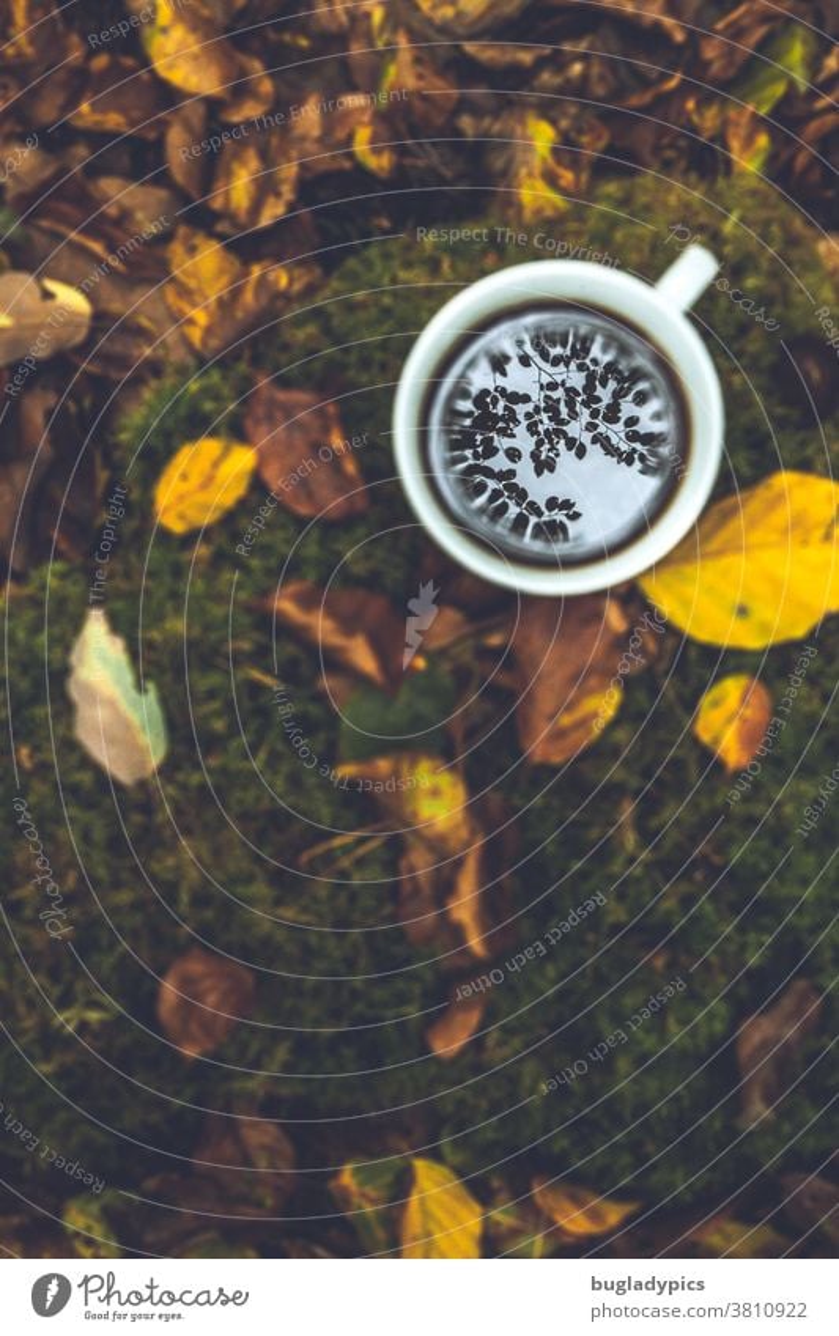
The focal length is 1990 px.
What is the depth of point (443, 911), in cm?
56.9
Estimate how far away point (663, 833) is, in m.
0.573
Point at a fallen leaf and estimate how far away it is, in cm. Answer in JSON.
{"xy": [114, 704], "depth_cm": 57.1}
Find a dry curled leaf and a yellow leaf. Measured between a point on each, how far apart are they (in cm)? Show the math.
Dry curled leaf: at (567, 672), depth ~ 56.5 cm
Yellow leaf: at (754, 565), depth ~ 56.4 cm
Offset across the image ~ 6.1 cm
Depth offset = 56.5 - 56.4 = 0.1 cm
Total distance = sqrt(offset across the image**2 + depth offset**2) = sqrt(6.1**2 + 0.1**2) = 6.1 cm
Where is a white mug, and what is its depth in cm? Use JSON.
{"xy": [624, 309], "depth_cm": 55.7}
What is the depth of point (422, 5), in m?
0.567
